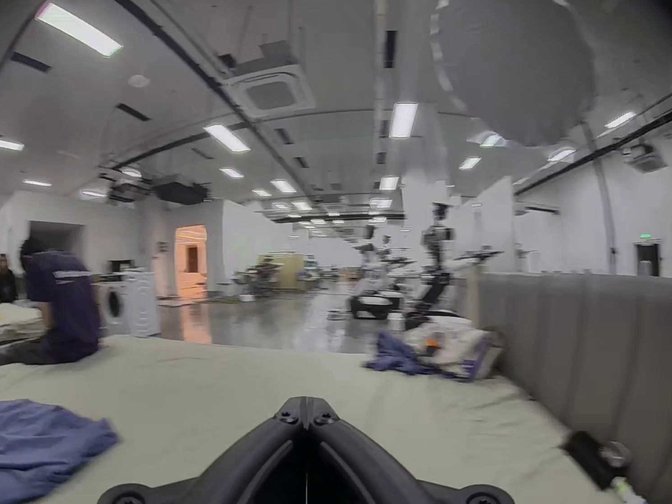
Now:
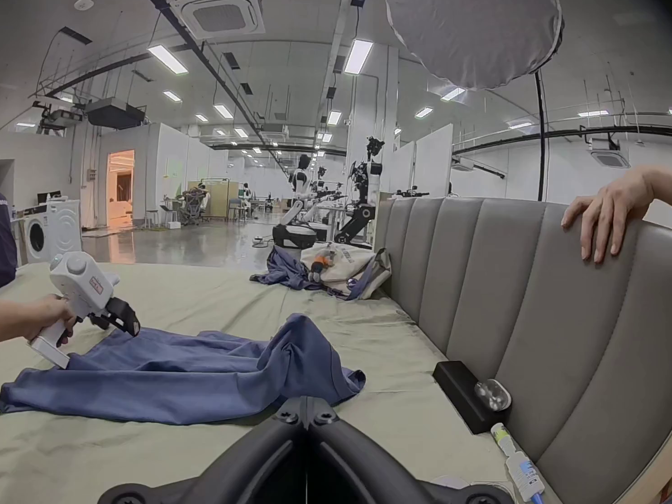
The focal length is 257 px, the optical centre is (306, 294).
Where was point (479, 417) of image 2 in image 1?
[605, 477]
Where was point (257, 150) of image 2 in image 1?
[318, 221]
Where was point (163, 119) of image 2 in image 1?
[226, 195]
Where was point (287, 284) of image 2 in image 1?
[402, 370]
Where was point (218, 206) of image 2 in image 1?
[287, 278]
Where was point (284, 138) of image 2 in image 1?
[344, 208]
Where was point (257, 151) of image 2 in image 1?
[318, 222]
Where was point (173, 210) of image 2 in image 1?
[245, 283]
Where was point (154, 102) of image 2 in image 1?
[216, 179]
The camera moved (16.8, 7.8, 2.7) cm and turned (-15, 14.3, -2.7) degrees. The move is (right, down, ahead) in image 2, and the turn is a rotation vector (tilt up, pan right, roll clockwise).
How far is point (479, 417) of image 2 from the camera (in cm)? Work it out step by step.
In image 1: (605, 477)
Lens distortion: too large to triangulate
Depth ≈ 30.3 cm
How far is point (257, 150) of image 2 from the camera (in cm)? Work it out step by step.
In image 1: (318, 221)
Lens distortion: too large to triangulate
Depth ≈ 683.7 cm
